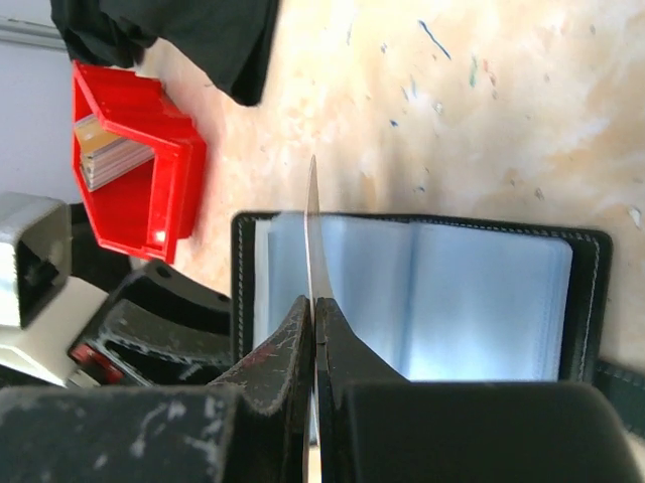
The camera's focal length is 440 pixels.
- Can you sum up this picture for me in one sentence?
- A gripper hovers over an open black wallet-like holder with clear plastic sleeves on a paint-marked table, with a red container and some black fabric nearby.
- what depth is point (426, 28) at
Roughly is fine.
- The depth of point (426, 28) is 182 millimetres.
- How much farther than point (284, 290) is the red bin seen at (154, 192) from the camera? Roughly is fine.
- Taking point (284, 290) as the reference, the red bin seen at (154, 192) is farther away by 181 millimetres.
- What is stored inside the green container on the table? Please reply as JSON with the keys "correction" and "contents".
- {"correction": "the container is red, not green", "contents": "what looks like a small stack of cards or a small box"}
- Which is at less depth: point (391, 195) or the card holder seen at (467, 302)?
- Between point (391, 195) and the card holder seen at (467, 302), the one closer to the camera is the card holder seen at (467, 302).
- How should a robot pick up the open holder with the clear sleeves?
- Grip it gently by its stitched black border so the thin plastic sleeves don't get creased or torn.
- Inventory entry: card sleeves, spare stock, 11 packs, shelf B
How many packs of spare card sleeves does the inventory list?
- 11 packs
